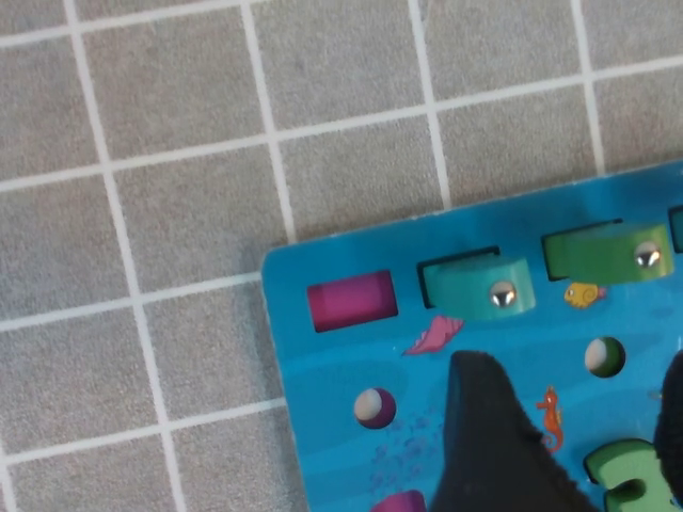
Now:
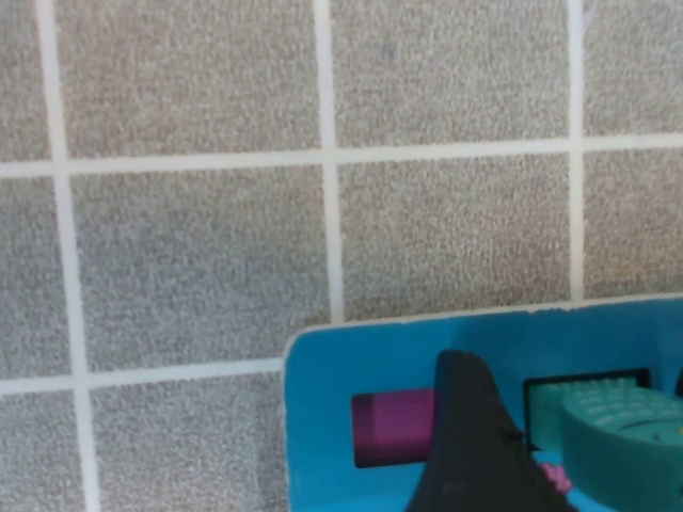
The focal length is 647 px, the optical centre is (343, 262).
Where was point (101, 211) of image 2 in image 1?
[135, 191]
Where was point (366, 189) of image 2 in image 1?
[298, 155]
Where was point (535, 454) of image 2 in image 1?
[431, 310]
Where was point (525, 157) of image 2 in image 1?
[398, 120]
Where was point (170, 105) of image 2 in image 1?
[167, 119]
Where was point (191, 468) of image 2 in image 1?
[214, 349]
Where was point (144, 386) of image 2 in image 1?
[176, 299]
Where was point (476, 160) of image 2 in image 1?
[367, 126]
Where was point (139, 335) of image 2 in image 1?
[168, 267]
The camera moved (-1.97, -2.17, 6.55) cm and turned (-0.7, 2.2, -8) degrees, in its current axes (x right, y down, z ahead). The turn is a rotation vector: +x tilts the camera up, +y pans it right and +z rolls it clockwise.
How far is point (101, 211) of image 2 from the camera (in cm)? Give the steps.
Match in image 1: (135, 191)
Lens distortion: small
Without the rotation = (135, 191) rotated by (0.7, -2.2, 8) degrees = (120, 152)
Parallax in y = 152 − 211 = -59 px
Pixels from centre = 152 − 262 = -110 px
Depth = (focal length × move down − pixels from centre × move ahead) ÷ parallax = (647 × (-2.17) − (-110) × 6.55) ÷ (-59) = (-1403.99 − (-720.5)) ÷ (-59) = -683.49 ÷ (-59) = 11.6 cm
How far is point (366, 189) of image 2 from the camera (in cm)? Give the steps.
Match in image 1: (298, 155)
Lens distortion: small
Without the rotation = (298, 155) rotated by (0.7, -2.2, 8) degrees = (289, 140)
Parallax in x = 289 − 366 = -77 px
Pixels from centre = 289 − 343 = -54 px
Depth = (focal length × move right − pixels from centre × move ahead) ÷ parallax = (647 × (-1.97) − (-54) × 6.55) ÷ (-77) = (-1274.59 − (-353.7)) ÷ (-77) = -920.89 ÷ (-77) = 12.0 cm
